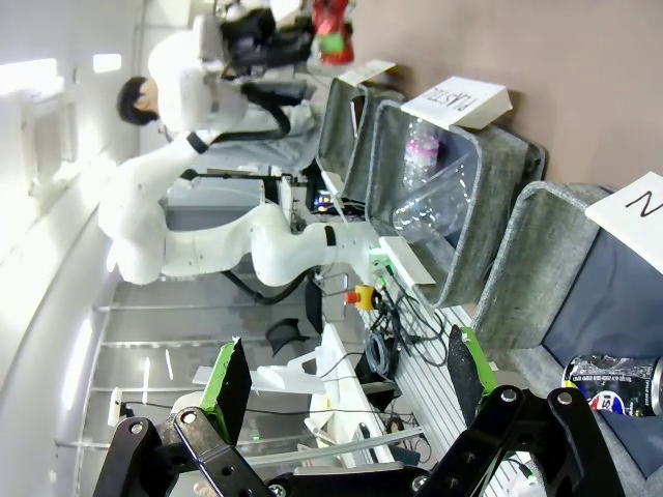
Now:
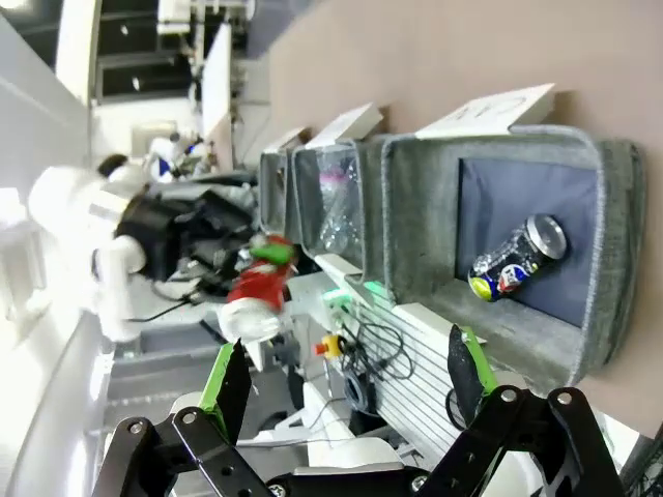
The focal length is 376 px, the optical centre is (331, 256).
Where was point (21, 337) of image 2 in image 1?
[41, 213]
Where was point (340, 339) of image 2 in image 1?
[375, 294]
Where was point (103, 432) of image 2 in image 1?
[112, 309]
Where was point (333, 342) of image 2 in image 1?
[367, 295]
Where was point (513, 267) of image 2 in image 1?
[614, 396]
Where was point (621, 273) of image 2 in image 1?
out of view
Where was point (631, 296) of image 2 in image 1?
out of view
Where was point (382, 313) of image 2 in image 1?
hidden
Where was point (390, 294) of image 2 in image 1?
hidden
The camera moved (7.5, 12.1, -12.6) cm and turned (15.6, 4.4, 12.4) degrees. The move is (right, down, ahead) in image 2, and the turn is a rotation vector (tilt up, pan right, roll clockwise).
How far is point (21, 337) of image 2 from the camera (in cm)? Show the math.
Same point in image 1: (41, 213)
Lens distortion: too large to triangulate
Depth: about 217.5 cm
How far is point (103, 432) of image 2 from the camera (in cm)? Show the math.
Same point in image 1: (112, 309)
Lens distortion: too large to triangulate
Depth: about 318.6 cm
